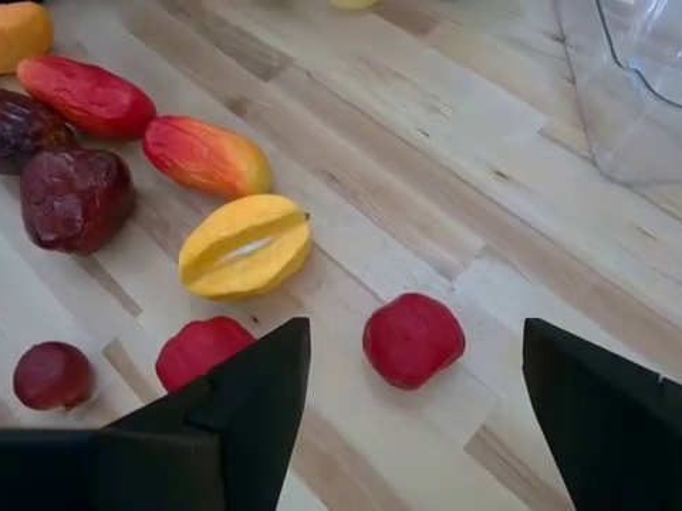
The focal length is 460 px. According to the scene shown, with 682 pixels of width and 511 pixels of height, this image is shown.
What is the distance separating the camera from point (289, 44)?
46.6cm

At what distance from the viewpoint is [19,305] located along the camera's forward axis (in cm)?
40.0

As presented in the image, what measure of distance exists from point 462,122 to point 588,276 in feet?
0.556

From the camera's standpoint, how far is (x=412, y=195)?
0.383m

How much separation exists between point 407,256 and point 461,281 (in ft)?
0.154

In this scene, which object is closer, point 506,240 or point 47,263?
point 506,240

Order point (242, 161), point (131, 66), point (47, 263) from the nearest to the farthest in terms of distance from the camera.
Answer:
point (242, 161) < point (47, 263) < point (131, 66)

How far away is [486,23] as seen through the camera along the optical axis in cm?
44.0

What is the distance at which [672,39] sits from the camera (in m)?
0.402

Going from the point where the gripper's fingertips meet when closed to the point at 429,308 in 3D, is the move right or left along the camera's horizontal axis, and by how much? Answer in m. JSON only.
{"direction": "right", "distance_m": 0.039}

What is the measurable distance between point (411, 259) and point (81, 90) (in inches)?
12.51

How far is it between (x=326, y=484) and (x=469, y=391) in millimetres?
118

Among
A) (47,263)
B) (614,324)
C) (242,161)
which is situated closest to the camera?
(614,324)

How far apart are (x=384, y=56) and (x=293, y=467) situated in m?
0.370

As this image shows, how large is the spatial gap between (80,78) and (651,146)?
492 mm

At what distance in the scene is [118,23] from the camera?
513 millimetres

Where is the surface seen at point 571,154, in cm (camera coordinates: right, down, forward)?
(19.6, -8.6, 37.5)

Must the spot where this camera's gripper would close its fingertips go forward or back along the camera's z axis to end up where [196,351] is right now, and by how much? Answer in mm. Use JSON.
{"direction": "forward", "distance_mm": 194}

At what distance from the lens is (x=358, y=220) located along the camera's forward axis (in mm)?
383

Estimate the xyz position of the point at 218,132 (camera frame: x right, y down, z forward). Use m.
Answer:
(-0.098, -0.099, 0.378)

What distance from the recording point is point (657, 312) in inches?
12.53

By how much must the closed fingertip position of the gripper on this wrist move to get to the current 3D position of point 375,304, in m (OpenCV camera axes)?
(0.009, 0.019, 0.246)

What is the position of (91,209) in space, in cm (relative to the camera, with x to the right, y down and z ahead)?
(-19.1, -3.5, 36.7)

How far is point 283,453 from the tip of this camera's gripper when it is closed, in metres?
0.040

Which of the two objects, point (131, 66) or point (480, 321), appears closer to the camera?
point (480, 321)

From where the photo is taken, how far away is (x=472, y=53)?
42.9 cm

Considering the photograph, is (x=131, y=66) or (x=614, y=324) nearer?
(x=614, y=324)
